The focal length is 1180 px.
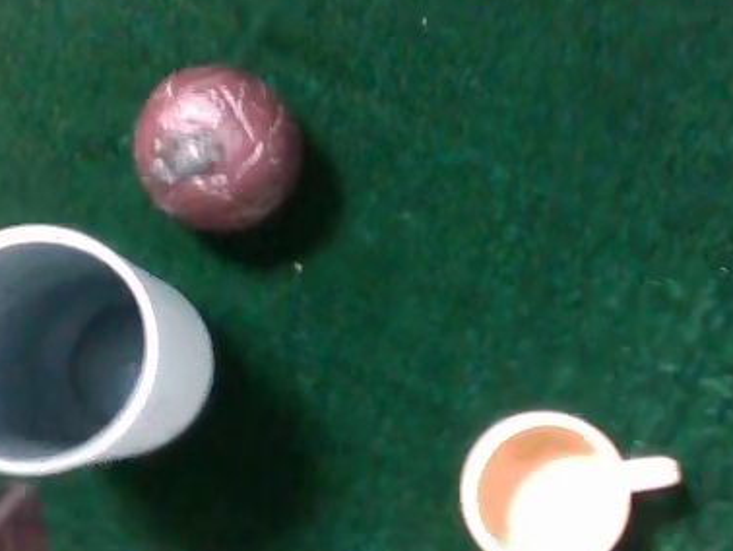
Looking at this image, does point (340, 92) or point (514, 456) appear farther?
point (340, 92)

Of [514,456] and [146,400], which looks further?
[514,456]

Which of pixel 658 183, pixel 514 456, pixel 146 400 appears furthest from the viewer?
pixel 658 183

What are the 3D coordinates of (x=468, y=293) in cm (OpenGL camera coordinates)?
(3.9, -0.7, -45.3)

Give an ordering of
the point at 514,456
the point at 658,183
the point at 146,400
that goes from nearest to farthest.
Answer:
1. the point at 146,400
2. the point at 514,456
3. the point at 658,183

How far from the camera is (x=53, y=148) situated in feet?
1.540

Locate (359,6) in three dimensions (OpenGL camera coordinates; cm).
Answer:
(-0.3, 10.7, -46.8)

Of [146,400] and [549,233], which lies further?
[549,233]

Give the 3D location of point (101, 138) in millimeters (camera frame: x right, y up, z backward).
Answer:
(-103, 53, -468)

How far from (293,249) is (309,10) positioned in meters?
0.095

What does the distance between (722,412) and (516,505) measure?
0.085 meters

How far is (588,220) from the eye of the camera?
453mm

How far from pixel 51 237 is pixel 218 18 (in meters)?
0.149

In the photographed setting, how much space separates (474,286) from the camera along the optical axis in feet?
1.486

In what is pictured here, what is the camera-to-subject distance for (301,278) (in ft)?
1.499

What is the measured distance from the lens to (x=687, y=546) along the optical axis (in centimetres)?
43.7

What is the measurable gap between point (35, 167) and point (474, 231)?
17.2 cm

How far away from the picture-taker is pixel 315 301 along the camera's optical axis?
456mm

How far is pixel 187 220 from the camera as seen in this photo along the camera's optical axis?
0.425 metres

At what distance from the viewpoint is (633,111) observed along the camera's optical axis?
0.456 metres

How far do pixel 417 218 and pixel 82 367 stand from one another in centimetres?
13.9

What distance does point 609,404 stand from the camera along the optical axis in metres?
0.445

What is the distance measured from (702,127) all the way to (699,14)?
4.5 cm
